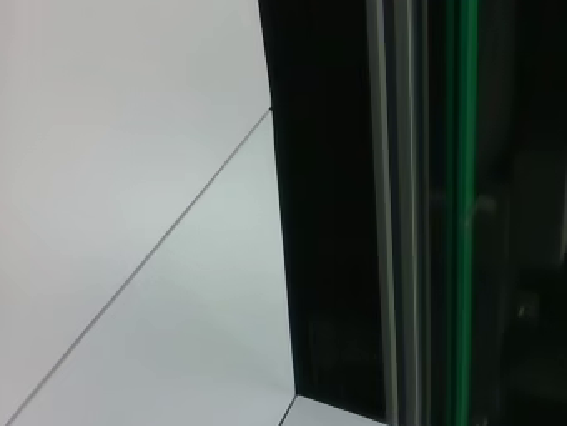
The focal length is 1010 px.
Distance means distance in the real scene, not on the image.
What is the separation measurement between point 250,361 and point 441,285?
191.5cm

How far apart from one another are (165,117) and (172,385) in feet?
0.783

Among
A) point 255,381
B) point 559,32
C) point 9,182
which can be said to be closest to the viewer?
point 9,182

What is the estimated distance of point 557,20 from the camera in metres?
2.522

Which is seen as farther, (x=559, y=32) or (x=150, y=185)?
(x=559, y=32)

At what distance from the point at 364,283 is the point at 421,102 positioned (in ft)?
1.992

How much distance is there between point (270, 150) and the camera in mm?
990

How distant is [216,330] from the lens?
37.21 inches

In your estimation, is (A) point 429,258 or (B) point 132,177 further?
(A) point 429,258

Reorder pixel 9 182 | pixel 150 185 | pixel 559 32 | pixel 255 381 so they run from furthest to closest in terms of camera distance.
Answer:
pixel 559 32
pixel 255 381
pixel 150 185
pixel 9 182

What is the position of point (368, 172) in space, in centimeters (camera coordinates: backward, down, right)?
(-279.8, -11.3, 23.4)

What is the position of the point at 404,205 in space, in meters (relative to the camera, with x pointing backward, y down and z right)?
(-2.756, -0.021, 0.331)

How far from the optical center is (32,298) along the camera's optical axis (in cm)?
66.3

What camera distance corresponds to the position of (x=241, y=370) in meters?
1.021

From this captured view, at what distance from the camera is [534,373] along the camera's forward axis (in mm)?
3209

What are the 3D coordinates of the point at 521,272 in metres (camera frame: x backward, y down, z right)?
(-2.972, 0.175, 0.707)

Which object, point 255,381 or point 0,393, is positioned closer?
point 0,393

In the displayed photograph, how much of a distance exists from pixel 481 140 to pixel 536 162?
161mm

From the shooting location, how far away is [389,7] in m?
2.554

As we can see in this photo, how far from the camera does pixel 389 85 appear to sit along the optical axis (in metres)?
2.647

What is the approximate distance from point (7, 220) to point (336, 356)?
261.3cm

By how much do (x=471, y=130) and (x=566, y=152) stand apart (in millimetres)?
267

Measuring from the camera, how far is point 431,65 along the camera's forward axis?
2.627 meters
